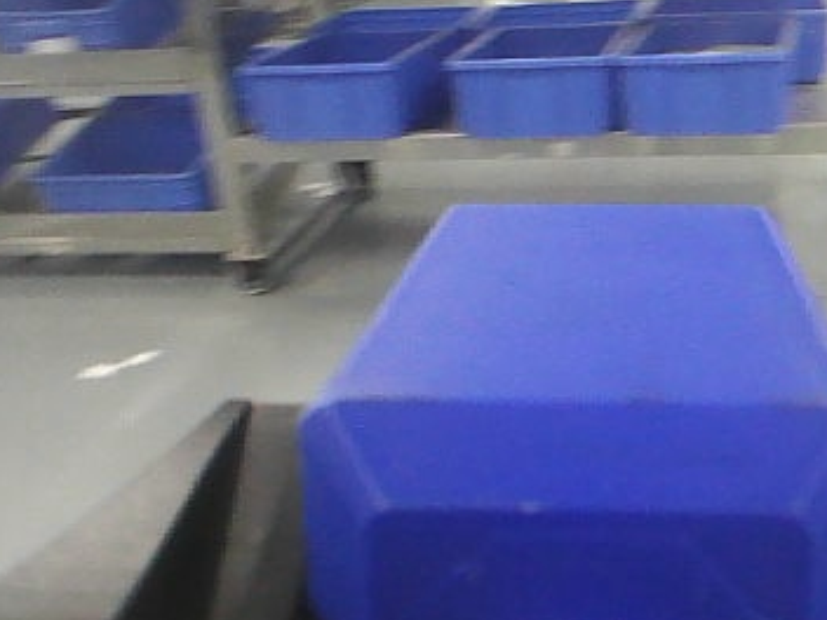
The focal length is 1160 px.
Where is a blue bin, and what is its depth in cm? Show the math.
Pixel: (701, 73)
Endpoints: (621, 75), (790, 75)
Apparent size = 790 − 621 = 169 px
Actual size ≈ 33.5 cm
Depth = focal length × actual size / apparent size = 1160 × 33.5 / 169 = 229.9 cm
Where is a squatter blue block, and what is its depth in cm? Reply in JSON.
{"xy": [597, 449], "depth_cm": 8.3}
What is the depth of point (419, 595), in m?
0.08
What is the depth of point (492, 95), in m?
2.40
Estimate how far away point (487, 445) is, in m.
0.08
